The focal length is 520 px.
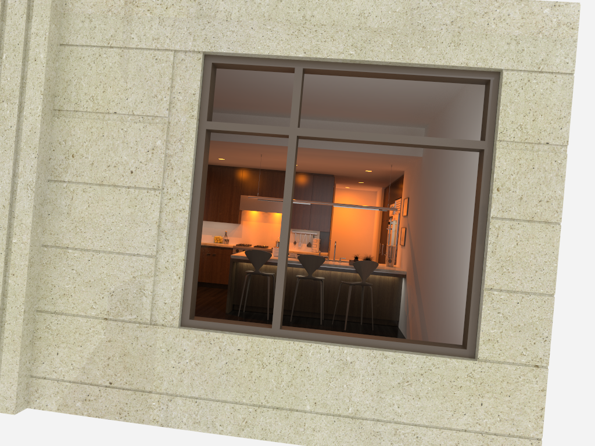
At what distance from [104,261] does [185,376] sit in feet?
3.67

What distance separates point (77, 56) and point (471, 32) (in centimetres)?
312

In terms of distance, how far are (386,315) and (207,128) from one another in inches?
199

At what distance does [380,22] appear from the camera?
3939 mm

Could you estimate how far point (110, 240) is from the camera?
4.14 meters

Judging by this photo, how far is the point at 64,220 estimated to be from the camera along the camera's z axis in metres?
4.19

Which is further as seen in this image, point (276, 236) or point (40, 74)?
point (276, 236)

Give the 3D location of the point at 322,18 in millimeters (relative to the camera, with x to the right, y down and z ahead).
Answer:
(191, -1577, 3980)

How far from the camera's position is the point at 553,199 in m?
3.83

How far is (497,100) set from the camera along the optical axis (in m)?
3.94

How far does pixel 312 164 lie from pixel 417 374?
5900 millimetres

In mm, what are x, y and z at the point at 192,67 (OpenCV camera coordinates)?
(-836, -1243, 4106)

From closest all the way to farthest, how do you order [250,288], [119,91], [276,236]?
[119,91] < [250,288] < [276,236]

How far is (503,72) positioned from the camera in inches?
152

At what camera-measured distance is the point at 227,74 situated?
542cm

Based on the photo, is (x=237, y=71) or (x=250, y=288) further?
(x=250, y=288)

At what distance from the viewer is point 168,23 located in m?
4.10

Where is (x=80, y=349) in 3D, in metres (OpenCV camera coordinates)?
(-1.75, 1.03, 4.16)

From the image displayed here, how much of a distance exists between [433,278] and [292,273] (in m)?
2.95

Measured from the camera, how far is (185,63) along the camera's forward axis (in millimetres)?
4113

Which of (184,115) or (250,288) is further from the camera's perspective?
(250,288)

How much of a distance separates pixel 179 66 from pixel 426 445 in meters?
3.51

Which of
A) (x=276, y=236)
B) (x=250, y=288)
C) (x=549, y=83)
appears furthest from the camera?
(x=276, y=236)
